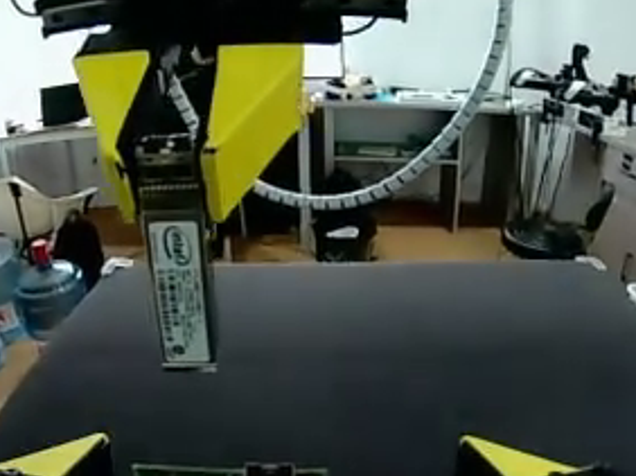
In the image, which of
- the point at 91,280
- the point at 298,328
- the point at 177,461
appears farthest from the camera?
the point at 91,280

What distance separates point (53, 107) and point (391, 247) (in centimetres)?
202.3

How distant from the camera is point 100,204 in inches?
121.36

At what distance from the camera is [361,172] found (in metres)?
2.732

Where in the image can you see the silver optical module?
(181,267)

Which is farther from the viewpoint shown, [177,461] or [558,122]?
[558,122]

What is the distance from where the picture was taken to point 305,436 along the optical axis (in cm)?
33.9

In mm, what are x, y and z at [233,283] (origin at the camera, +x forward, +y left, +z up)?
(565, 102, -54)

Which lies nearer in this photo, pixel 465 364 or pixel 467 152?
pixel 465 364

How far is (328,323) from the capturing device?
48.5cm

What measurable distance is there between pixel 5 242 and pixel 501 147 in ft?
8.704

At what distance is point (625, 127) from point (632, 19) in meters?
1.348

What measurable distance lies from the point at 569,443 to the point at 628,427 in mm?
66

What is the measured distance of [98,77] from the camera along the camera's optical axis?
0.447 ft

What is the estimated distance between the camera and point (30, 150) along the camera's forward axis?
255.0 cm

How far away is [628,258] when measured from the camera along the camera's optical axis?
163.4 cm

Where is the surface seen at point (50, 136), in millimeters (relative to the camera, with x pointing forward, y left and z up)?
(2185, 1396, 560)

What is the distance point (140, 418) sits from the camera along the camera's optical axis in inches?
13.82
